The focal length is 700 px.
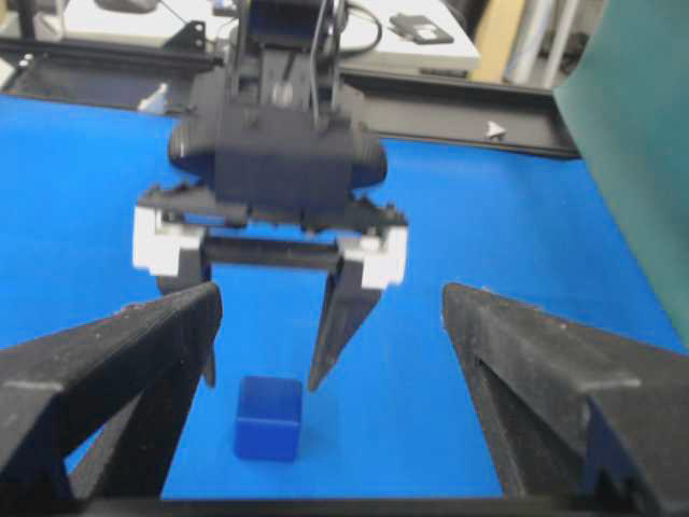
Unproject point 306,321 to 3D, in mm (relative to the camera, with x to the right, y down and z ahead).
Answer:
(-27, 41, 554)

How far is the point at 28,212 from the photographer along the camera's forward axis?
59.0 centimetres

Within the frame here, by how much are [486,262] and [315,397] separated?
9.16 inches

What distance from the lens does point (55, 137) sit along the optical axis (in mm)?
684

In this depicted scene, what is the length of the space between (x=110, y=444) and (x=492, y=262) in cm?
56.2

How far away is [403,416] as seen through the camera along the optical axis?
0.49m

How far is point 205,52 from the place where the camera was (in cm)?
87.9

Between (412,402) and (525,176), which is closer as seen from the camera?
(412,402)

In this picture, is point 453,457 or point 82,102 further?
point 82,102

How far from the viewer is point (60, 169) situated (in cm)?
64.5

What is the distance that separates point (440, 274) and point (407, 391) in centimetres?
14.4

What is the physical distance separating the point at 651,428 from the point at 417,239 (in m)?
0.58

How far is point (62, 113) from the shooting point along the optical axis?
719 millimetres

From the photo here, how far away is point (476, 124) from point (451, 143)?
7.8 centimetres

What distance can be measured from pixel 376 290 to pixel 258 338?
22.1cm

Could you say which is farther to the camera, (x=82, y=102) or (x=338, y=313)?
(x=82, y=102)

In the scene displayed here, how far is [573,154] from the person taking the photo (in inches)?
32.01

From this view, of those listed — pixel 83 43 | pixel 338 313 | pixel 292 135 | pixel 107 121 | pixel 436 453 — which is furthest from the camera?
pixel 83 43

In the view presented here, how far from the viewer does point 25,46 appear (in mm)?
818

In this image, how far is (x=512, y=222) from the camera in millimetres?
695

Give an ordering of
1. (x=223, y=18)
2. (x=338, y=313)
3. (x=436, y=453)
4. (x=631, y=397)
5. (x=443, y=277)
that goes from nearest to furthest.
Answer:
(x=631, y=397) < (x=338, y=313) < (x=436, y=453) < (x=443, y=277) < (x=223, y=18)

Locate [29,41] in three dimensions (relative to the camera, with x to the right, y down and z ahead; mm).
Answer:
(-362, -266, 816)

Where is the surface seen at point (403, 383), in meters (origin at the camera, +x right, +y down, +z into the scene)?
(0.047, 0.085, 0.519)
